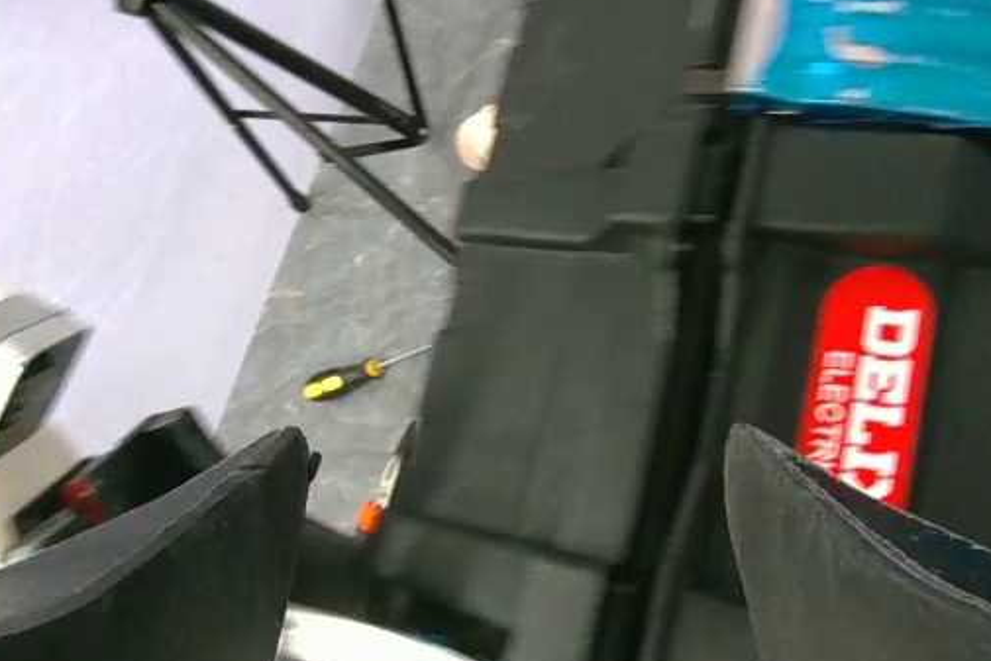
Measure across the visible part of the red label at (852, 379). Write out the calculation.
Real size ≈ 2.6 cm
Edge pixels: (812, 372), (924, 392)
Apparent size = sqrt((924 - 812)^2 + (392 - 372)^2) = 114 px
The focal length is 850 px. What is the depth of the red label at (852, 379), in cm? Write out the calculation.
Depth = focal length * real size / apparent size = 850 * 2.6 / 114 = 19.4 cm
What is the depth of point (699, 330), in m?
0.222
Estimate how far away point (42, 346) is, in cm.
24.1
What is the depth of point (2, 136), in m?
0.750
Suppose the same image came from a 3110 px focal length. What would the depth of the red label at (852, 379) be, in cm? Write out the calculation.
Depth = focal length * real size / apparent size = 3110 * 2.6 / 114 = 70.9 cm
